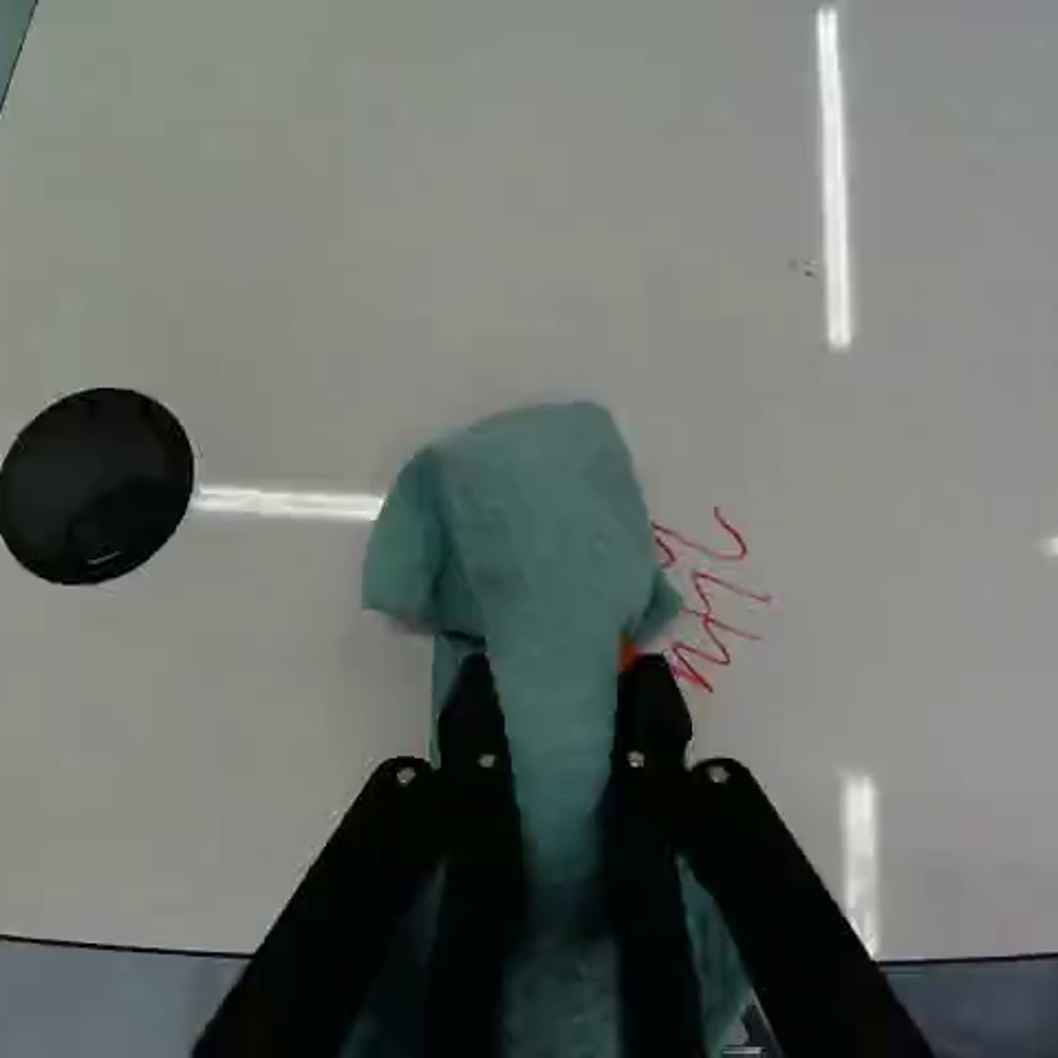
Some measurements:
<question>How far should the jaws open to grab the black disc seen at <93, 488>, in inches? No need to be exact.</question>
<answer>3 inches</answer>
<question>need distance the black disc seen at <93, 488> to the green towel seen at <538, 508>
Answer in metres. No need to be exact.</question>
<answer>0.18 metres</answer>
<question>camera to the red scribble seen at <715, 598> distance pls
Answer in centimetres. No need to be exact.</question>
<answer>21 centimetres</answer>
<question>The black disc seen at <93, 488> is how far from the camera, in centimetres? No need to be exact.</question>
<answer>21 centimetres</answer>
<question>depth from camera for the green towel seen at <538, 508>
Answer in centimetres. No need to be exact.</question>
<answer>17 centimetres</answer>
